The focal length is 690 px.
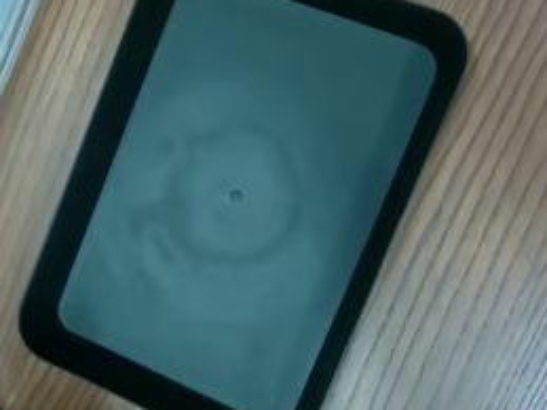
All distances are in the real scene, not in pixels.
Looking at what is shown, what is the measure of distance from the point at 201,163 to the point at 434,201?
141 millimetres

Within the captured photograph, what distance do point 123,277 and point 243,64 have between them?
0.512 feet

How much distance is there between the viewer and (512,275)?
0.422 m

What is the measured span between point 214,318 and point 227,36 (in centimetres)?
17.7

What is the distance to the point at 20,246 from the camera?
445 millimetres

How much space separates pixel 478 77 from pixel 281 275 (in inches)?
6.45

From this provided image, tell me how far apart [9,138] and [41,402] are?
0.181 meters

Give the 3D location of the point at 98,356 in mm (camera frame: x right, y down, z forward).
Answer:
(-116, 100, 439)

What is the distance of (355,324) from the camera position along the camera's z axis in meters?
0.428

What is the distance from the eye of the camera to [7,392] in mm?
447

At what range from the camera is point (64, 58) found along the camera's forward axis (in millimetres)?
441

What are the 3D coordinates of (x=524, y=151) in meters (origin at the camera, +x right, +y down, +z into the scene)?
(0.142, -0.031, 0.421)

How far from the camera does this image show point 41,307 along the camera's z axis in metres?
0.441

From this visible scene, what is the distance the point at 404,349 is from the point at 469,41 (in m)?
0.186

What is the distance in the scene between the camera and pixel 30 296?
1.447 ft

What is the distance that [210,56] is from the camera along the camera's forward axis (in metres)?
0.431

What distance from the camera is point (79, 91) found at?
440mm

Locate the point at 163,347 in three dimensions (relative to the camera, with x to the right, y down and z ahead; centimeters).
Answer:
(-7.1, 9.2, 43.6)
